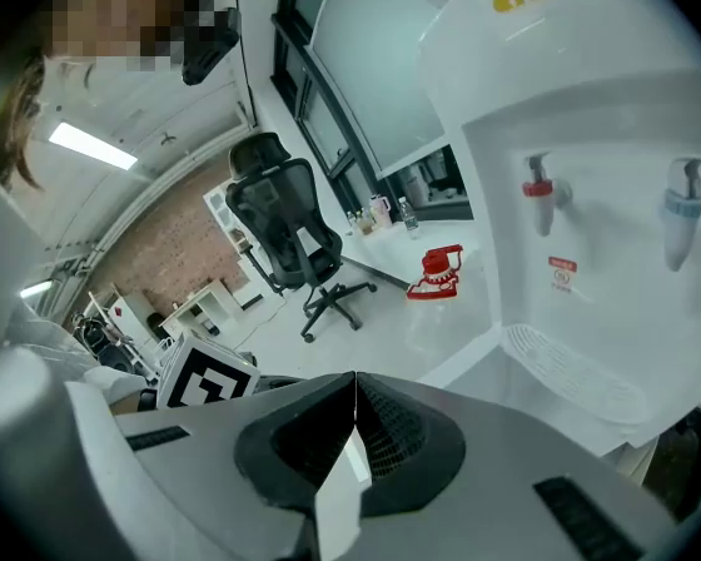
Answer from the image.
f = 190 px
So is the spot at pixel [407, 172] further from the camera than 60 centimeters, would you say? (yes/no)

yes

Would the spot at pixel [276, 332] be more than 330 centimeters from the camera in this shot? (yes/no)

no

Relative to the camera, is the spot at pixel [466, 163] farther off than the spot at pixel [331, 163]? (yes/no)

no

